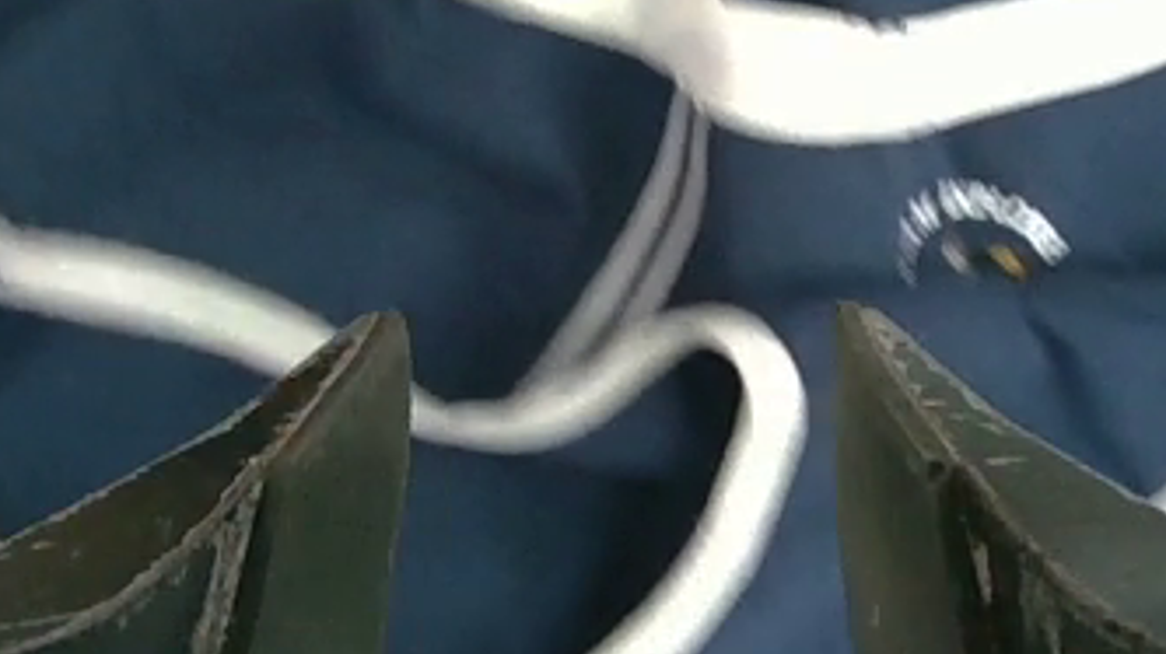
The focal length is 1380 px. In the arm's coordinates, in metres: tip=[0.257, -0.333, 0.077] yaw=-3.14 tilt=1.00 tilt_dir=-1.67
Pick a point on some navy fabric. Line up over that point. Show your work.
Navy fabric: pixel (204, 68)
Spot straight below the gripper: (562, 345)
Error right in the image: about -0.051 m
Error up in the image: about 0.039 m
Image right, in the arm's axes = (cos(yaw), sin(yaw)) = (cos(-3.14), sin(-3.14)) = (-1.000, -0.002)
Image up, in the arm's axes = (-sin(yaw), cos(yaw)) = (0.002, -1.000)
Move = error right * image right + error up * image up = -0.051 * (-1.000, -0.002) + 0.039 * (0.002, -1.000) = (0.051, -0.039) m
Target = tip + move = (0.257, -0.333) + (0.051, -0.039) = (0.308, -0.372) m
Length of the move = sqrt(0.051^2 + (-0.039)^2) = 0.064 m
Lined up to begin with (within 0.02 m)? 0.064 >= 0.02, so no
